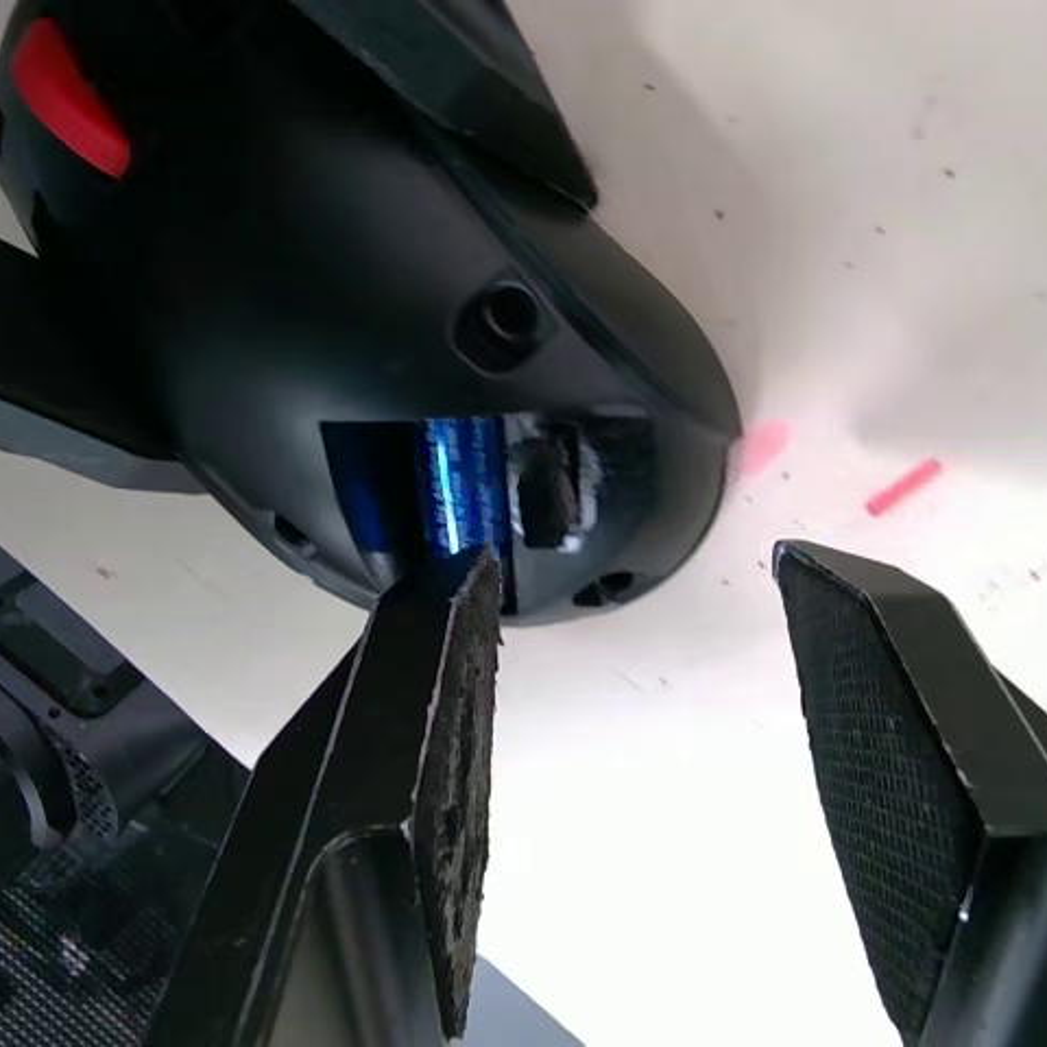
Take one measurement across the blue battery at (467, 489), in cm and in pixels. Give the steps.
True size ~ 1.1 cm
Edges: (419, 489), (504, 489)
Size in the image = 504 - 419 = 85 px
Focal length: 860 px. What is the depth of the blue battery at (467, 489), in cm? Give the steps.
Distance from the camera = focal length * true size / size in the image = 860 * 1.1 / 85 = 11.1 cm
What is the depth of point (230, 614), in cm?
17.3
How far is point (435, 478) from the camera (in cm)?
11.2
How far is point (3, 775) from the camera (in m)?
0.295
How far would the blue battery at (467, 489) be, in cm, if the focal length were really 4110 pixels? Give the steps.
Distance from the camera = focal length * true size / size in the image = 4110 * 1.1 / 85 = 53.2 cm
